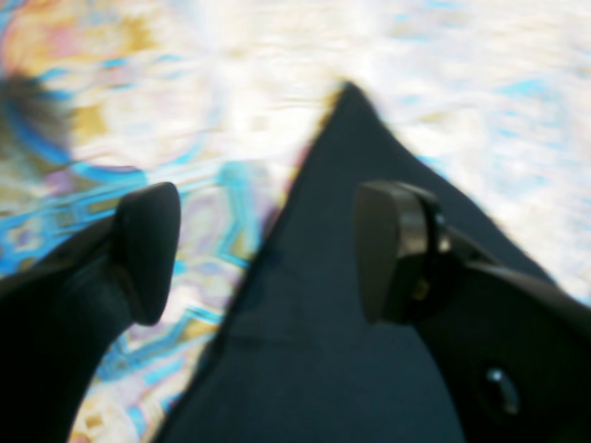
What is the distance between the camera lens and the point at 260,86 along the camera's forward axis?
0.549 ft

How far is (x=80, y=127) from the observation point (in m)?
0.14

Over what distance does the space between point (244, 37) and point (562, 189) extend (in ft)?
0.94

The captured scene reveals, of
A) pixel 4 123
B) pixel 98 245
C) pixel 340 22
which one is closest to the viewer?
pixel 98 245

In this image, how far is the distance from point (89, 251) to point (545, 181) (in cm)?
32.4

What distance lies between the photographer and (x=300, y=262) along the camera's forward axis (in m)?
0.20

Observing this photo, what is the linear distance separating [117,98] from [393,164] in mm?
155

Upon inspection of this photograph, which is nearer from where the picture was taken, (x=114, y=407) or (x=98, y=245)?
(x=98, y=245)

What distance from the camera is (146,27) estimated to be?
142mm

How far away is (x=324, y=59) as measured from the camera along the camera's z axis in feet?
0.59

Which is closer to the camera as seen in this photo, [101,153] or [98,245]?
[98,245]

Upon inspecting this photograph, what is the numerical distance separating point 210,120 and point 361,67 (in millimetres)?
90

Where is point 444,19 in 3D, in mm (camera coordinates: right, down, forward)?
(89, -121, 206)

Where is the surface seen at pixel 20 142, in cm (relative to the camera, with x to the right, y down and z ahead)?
(-11.3, -3.2, 13.0)

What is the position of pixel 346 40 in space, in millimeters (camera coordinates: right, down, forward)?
(27, -97, 182)

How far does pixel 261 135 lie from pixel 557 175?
257 mm

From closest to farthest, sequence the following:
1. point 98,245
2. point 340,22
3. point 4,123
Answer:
point 98,245 < point 4,123 < point 340,22

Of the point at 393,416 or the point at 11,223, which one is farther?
the point at 393,416

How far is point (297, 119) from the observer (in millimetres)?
179

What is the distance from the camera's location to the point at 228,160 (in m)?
0.17

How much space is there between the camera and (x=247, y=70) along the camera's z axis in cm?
16.4

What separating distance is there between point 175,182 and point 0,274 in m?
0.08

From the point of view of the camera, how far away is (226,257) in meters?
0.17
